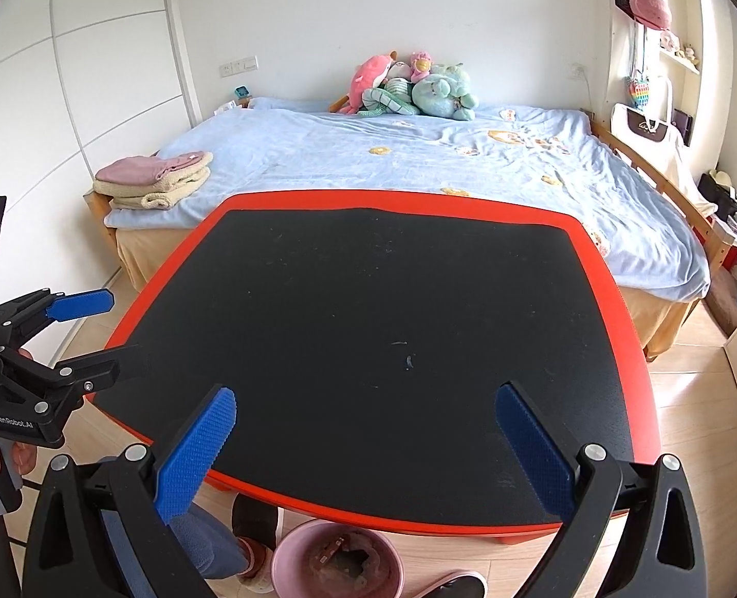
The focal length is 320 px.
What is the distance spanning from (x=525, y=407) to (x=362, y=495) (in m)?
0.20

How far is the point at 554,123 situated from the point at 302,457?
1.60 metres

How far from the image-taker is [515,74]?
45.03 inches

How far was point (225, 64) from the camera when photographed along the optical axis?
1.34 meters

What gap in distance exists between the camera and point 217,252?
1.566 feet

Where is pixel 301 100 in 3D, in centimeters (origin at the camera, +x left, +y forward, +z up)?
(36.2, 146.3, 108.8)

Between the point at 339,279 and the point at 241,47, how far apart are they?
1.76 meters

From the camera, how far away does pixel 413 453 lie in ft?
0.82

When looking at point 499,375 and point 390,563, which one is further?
point 390,563

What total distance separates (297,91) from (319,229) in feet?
4.70

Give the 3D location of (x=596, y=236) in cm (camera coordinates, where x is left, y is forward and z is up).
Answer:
(-48.9, 54.1, 13.2)

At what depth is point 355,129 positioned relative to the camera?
1094 millimetres

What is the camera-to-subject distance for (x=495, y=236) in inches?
17.96

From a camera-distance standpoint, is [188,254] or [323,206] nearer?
[188,254]

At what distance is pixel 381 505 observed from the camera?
21.9 cm

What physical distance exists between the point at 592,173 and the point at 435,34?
99.5cm

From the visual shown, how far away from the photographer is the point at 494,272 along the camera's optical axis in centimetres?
40.0

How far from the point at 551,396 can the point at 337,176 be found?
701 millimetres

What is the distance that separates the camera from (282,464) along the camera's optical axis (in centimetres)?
24.7

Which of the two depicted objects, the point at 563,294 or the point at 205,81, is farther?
the point at 205,81

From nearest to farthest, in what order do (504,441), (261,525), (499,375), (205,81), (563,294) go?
(504,441) < (499,375) < (563,294) < (261,525) < (205,81)

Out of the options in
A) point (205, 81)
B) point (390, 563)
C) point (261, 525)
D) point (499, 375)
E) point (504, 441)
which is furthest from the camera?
point (205, 81)

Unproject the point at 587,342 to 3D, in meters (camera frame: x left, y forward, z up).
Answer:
(-0.260, 0.308, -0.052)
